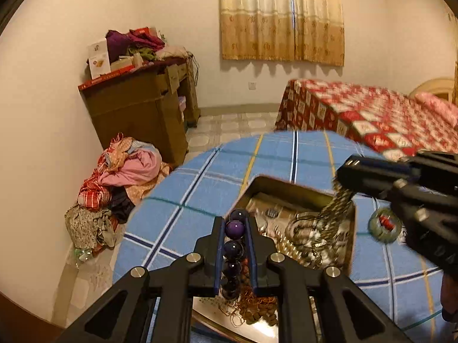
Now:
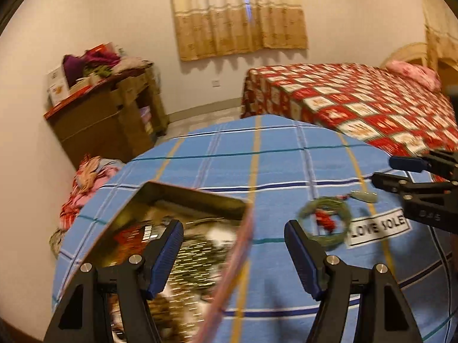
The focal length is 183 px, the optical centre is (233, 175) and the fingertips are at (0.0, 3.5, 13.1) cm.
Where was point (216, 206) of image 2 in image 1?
[317, 203]
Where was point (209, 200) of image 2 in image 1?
[313, 198]
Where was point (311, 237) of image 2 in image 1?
[380, 233]
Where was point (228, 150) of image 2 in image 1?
[308, 158]
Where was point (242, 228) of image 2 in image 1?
[354, 223]
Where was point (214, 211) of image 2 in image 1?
[312, 207]
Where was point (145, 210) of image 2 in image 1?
[248, 201]
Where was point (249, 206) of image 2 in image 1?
[355, 206]
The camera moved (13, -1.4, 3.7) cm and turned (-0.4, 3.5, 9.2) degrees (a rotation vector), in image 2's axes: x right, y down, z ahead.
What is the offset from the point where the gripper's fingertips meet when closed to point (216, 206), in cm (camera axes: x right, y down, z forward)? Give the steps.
Match in image 1: (317, 203)
Lens distortion: too large to triangulate
Depth by eye ≈ 19.5 cm
Right of the camera = (x − centre x) × depth ÷ focal length = (216 − 233) × 19.5 ÷ 183 = -1.8 cm
Down from the camera = (y − centre y) × depth ÷ focal length = (206 − 175) × 19.5 ÷ 183 = 3.3 cm
From the fingertips = (right, down, depth) − fingertips = (-1.8, 3.3, 19.5) − (0.0, 3.5, 13.1) = (-1.8, -0.2, 6.4) cm
If I closed now, would that point be between the fingertips? no
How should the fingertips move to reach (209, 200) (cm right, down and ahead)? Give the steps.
Match in image 1: (313, 198)
Lens distortion: too large to triangulate
Depth by eye ≈ 19.2 cm
Right of the camera = (x − centre x) × depth ÷ focal length = (209 − 233) × 19.2 ÷ 183 = -2.5 cm
Down from the camera = (y − centre y) × depth ÷ focal length = (200 − 175) × 19.2 ÷ 183 = 2.6 cm
From the fingertips = (right, down, depth) − fingertips = (-2.5, 2.6, 19.2) − (0.0, 3.5, 13.1) = (-2.5, -0.9, 6.1) cm
If I closed now, would that point be between the fingertips? no
